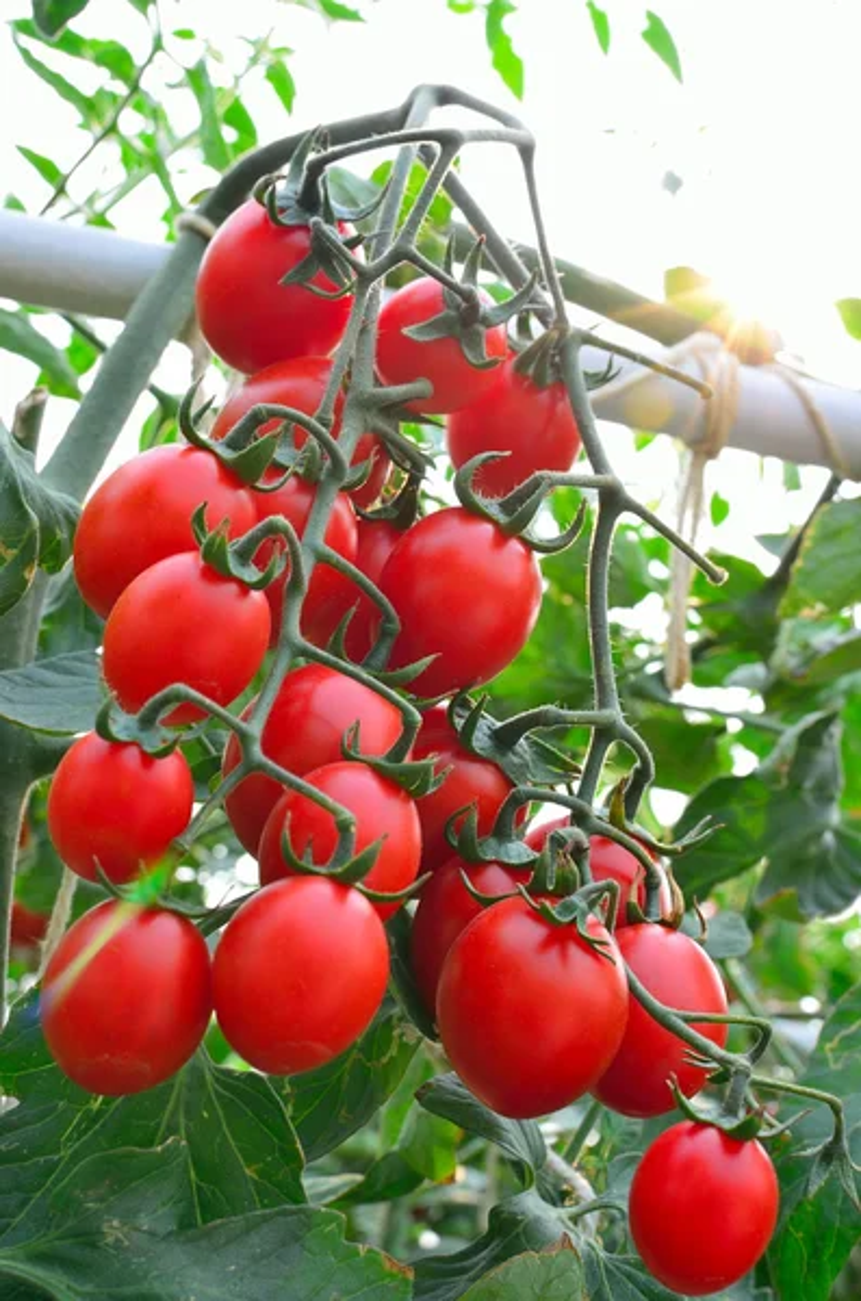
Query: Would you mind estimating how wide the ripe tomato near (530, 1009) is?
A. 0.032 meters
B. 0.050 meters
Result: A.
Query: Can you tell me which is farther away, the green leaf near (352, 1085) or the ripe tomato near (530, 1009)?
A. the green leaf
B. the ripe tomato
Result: A.
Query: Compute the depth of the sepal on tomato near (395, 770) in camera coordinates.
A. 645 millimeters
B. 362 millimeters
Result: B.
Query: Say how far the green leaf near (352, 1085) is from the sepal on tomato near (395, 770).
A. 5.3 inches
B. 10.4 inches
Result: A.
